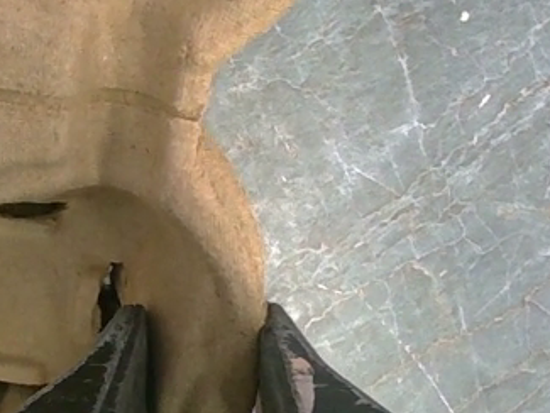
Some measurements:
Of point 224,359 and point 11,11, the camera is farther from point 224,359.
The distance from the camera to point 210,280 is 12.5 cm.
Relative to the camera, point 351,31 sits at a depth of 21.4 cm.
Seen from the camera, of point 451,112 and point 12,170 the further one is point 451,112.
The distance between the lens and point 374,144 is 22.8 cm.
